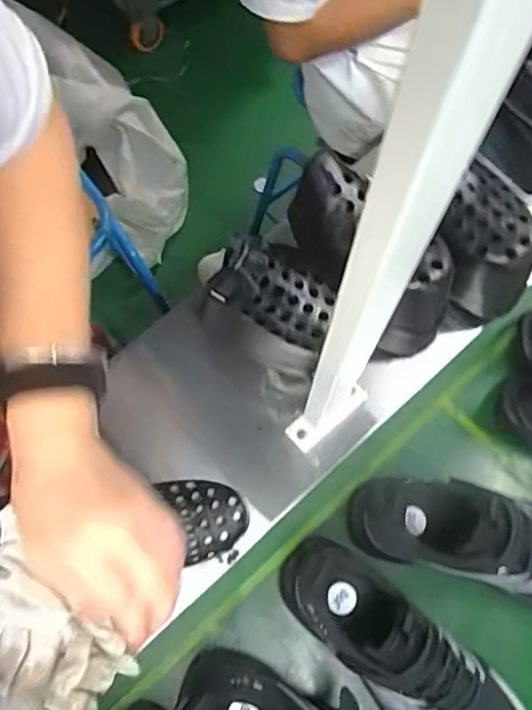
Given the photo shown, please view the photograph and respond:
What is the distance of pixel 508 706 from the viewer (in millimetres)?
458

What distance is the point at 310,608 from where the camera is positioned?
0.473 m

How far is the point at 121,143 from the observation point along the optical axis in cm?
128.7

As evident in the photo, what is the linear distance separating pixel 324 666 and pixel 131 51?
5.571 ft

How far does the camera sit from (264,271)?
1.491 ft

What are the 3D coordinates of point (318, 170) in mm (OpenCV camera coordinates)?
(44, -152, 501)

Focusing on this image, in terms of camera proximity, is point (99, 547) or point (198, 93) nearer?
point (99, 547)

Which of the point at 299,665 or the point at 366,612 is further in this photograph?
the point at 299,665

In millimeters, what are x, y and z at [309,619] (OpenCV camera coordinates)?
(37, 230, 484)

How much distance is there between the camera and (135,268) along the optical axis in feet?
3.554

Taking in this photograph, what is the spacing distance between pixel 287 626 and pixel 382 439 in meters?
0.211

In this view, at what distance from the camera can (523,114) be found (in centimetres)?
69.7

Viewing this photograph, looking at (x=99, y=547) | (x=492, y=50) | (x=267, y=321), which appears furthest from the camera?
(x=267, y=321)

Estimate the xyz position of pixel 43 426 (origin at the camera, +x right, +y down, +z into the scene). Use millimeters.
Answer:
(-134, 44, 347)

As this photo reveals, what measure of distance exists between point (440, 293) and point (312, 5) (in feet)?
1.511

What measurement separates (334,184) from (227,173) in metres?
1.363

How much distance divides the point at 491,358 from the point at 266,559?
324mm

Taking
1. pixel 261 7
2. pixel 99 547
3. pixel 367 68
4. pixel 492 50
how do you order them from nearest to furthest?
pixel 492 50
pixel 99 547
pixel 261 7
pixel 367 68

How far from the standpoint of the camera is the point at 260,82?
1636 millimetres

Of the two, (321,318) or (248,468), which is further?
(248,468)

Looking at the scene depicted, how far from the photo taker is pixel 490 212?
1.668ft

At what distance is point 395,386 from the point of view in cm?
96.1

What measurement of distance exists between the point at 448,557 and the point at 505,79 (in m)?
0.389
